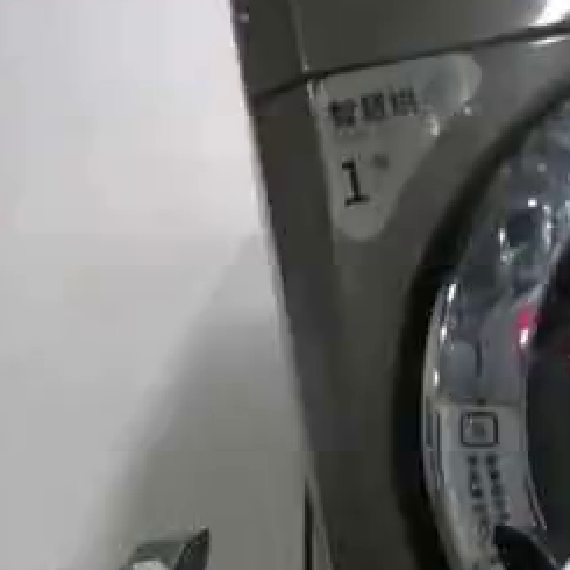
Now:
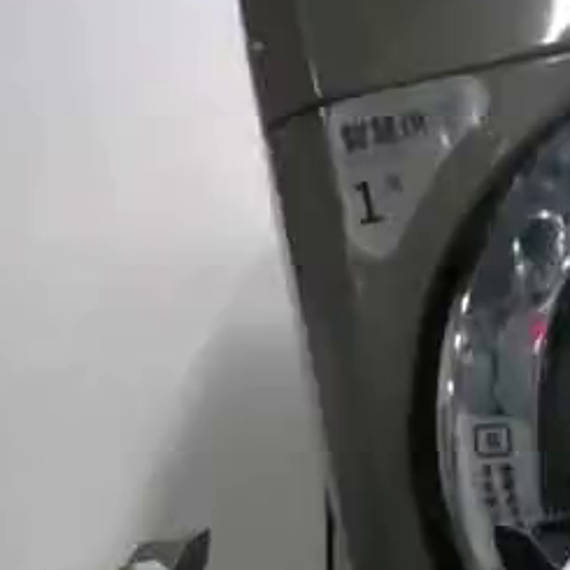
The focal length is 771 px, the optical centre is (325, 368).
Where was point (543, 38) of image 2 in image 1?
[537, 19]
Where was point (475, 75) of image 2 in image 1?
[467, 54]
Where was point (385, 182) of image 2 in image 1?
[372, 162]
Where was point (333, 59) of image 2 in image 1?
[321, 34]
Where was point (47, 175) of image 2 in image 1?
[27, 156]
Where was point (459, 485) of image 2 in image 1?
[443, 478]
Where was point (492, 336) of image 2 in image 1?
[477, 326]
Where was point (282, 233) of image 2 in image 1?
[266, 216]
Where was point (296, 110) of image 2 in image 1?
[282, 84]
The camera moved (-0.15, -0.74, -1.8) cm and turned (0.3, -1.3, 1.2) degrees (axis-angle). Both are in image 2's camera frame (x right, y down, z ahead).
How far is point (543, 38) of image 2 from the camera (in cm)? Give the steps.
Match in image 1: (537, 19)
Lens distortion: small
With the camera's turn undone = (537, 19) rotated by (-0.3, 1.3, -1.2) degrees = (548, 17)
Disparity in y = 17 - 38 = -21 px
Pixels from centre = 17 - 368 = -351 px
Depth = (focal length * move down - pixels from centre * move ahead) / disparity = (771 * (-0.74) - (-351) * (-1.8)) / (-21) = (-570.54 - 631.8) / (-21) = -1202.34 / (-21) = 57.3 cm
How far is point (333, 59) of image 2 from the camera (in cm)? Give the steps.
Match in image 1: (321, 34)
Lens distortion: small
With the camera's turn undone = (321, 34) rotated by (-0.3, 1.3, -1.2) degrees = (332, 39)
Disparity in y = 39 - 59 = -20 px
Pixels from centre = 39 - 368 = -329 px
Depth = (focal length * move down - pixels from centre * move ahead) / disparity = (771 * (-0.74) - (-329) * (-1.8)) / (-20) = (-570.54 - 592.2) / (-20) = -1162.74 / (-20) = 58.1 cm
